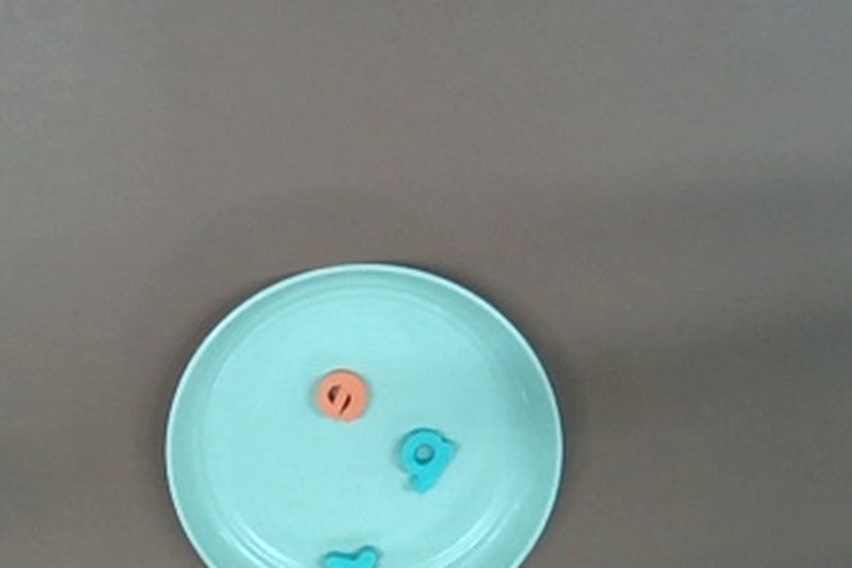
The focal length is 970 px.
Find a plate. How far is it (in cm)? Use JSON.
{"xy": [325, 514], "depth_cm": 51.2}
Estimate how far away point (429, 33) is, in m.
0.465
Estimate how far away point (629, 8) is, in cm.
46.1
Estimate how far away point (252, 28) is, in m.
0.466
